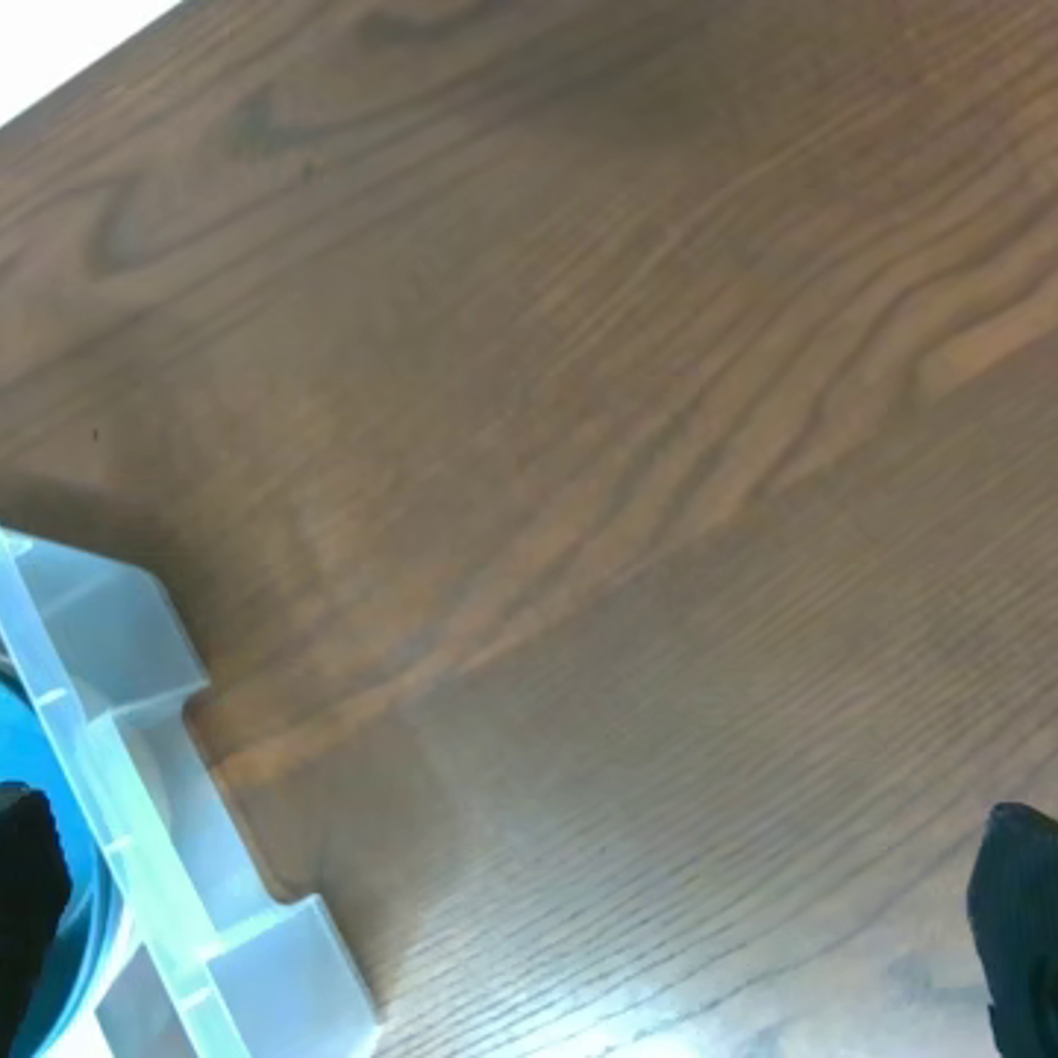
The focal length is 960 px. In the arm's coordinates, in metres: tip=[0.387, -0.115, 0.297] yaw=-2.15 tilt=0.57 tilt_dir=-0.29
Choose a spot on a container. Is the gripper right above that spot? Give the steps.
Container: pixel (239, 983)
Where the gripper would land: (637, 696)
Error right in the image ≈ -0.124 m
Error up in the image ≈ -0.090 m
Image right, in the arm's axes = (cos(yaw), sin(yaw)) = (cos(-2.15), sin(-2.15)) = (-0.547, -0.837)
Image up, in the arm's axes = (-sin(yaw), cos(yaw)) = (0.837, -0.547)
Move = error right · image right + error up · image up = -0.124 · (-0.547, -0.837) + (-0.090) · (0.837, -0.547) = (-0.008, 0.153) m
New position = tip + move = (0.387, -0.115) + (-0.008, 0.153) = (0.379, 0.038) m
Distance to move = √((-0.008)² + 0.153²) = 0.153 m
Lined up (within 0.02 m)? 0.153 ≥ 0.02, so no
